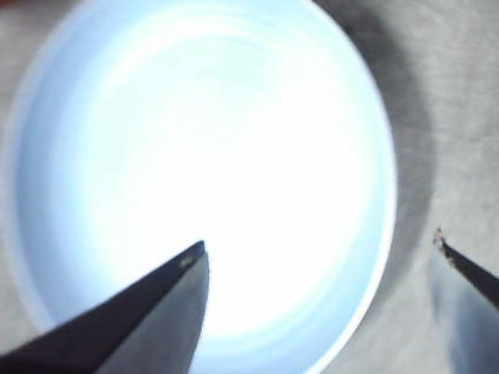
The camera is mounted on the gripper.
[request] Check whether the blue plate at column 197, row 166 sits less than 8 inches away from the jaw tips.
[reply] Yep
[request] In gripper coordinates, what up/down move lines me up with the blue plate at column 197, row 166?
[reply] Down 1.2 inches
